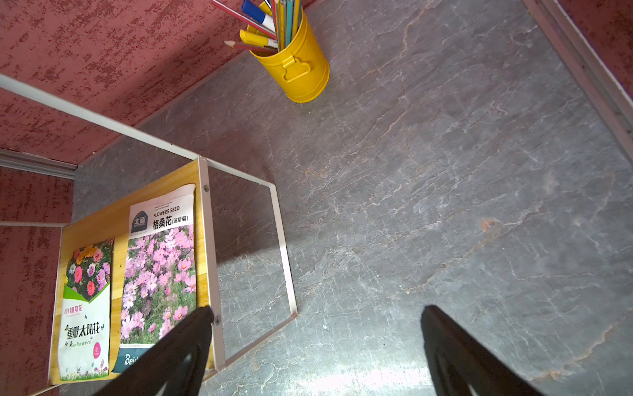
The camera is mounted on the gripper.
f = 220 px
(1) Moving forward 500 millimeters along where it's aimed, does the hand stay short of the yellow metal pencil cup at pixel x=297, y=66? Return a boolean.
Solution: False
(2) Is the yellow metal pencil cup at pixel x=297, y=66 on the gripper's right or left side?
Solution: Going by the photo, left.
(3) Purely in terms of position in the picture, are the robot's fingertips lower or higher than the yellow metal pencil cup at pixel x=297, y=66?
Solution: The robot's fingertips are lower in the picture.
